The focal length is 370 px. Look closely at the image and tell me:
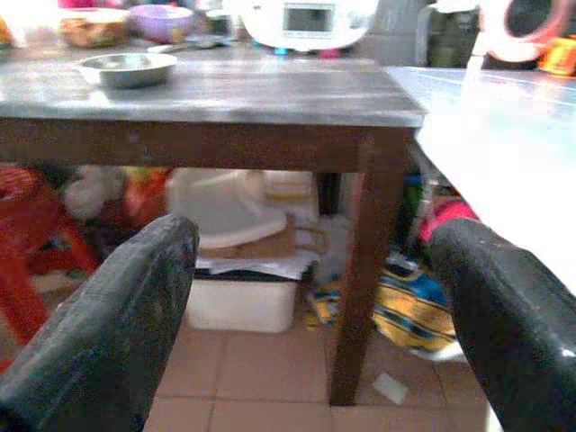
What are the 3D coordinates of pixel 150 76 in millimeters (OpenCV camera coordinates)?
(-194, -190, 511)

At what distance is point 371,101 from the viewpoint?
48.0 centimetres

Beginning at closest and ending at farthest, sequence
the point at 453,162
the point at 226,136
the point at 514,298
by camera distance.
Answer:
the point at 514,298 → the point at 453,162 → the point at 226,136

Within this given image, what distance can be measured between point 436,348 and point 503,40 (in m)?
0.630

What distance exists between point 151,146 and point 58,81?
0.679 ft

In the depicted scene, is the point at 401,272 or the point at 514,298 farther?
the point at 401,272

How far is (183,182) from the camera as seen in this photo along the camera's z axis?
111.4cm

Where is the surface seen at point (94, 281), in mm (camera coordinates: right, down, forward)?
(-35, 13, 66)

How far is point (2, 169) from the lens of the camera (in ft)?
2.763

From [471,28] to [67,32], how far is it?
85.9 centimetres

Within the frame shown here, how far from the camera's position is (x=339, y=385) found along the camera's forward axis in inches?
32.23

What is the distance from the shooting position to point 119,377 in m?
0.061

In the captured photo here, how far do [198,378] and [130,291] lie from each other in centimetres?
96.0

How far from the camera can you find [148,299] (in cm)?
6.9

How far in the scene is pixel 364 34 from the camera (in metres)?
0.760

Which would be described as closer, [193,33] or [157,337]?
[157,337]

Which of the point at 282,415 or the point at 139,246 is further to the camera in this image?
the point at 282,415

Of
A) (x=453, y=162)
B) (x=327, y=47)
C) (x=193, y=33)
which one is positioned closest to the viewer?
(x=453, y=162)

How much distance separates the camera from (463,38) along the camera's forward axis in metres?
0.824

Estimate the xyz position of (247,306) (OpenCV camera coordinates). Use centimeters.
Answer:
(-10.9, 25.3, 96.2)

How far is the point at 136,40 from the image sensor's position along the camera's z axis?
86.0 centimetres

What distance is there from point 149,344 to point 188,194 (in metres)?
1.041

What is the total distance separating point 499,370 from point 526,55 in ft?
2.661
